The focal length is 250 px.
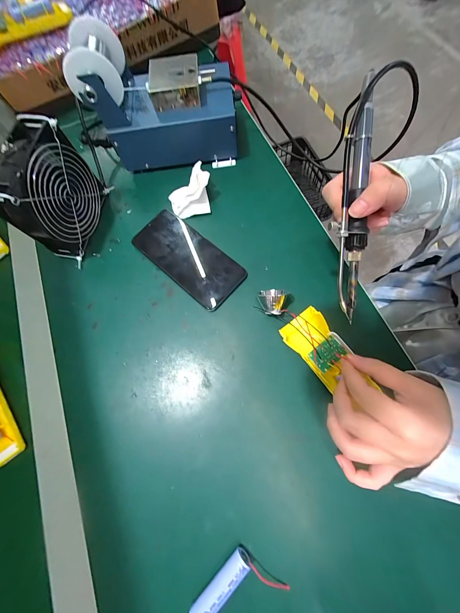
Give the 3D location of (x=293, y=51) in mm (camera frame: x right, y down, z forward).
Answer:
(504, -2021, 1964)

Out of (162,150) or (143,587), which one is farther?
(162,150)

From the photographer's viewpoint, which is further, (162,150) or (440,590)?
(162,150)

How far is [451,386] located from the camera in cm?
20.8

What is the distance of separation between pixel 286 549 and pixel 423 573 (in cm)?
12.8

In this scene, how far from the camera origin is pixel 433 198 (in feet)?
0.723

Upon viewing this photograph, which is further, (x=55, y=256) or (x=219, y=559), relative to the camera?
(x=55, y=256)

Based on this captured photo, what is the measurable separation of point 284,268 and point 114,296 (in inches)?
9.29

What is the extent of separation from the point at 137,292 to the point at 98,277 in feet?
0.219

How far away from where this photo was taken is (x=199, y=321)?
31.7cm

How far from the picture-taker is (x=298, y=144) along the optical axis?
3.827 feet

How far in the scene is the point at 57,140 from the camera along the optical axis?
291 millimetres

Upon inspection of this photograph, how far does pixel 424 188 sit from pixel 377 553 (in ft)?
1.141

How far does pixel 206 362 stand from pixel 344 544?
0.753 ft

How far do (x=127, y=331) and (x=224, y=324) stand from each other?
0.127m

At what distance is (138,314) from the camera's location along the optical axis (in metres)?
0.327

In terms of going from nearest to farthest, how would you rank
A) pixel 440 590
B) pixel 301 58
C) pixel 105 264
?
1. pixel 440 590
2. pixel 105 264
3. pixel 301 58

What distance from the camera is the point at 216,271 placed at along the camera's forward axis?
12.82 inches

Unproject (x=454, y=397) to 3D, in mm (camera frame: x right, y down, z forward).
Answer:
(180, 73, 199)

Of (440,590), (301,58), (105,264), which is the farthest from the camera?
(301,58)

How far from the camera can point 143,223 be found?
0.373m

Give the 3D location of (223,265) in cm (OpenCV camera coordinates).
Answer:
(-0.9, -5.5, 33.0)

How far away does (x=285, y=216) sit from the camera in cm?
36.3
